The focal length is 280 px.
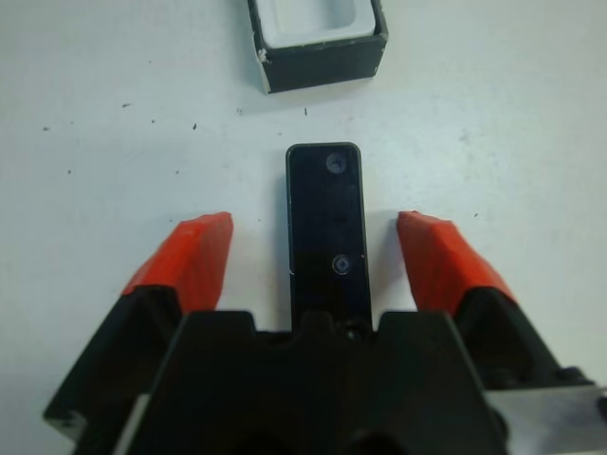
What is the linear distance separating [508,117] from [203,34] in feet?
0.455

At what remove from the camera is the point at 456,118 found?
0.123m

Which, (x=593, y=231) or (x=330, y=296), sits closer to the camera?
(x=330, y=296)

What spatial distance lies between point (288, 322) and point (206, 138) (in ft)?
0.273

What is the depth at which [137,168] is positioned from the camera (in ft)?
0.380

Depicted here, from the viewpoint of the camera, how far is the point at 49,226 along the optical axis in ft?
0.368

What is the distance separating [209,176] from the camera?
0.383 feet

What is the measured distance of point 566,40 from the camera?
0.128 metres

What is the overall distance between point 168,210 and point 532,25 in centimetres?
18.5

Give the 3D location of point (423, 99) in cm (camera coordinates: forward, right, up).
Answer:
(12.3, 4.8, 6.4)

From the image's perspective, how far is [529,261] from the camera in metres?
0.118

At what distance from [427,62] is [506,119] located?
4.3 cm

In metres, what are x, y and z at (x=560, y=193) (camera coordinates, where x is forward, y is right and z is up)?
(0.122, 0.108, 0.023)

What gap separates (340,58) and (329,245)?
0.072m

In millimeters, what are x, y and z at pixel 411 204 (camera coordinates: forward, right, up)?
(118, 41, 17)

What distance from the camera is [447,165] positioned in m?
0.120

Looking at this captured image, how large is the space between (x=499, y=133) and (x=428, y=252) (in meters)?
0.074

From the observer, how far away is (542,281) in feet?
0.387

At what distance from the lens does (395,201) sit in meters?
0.118
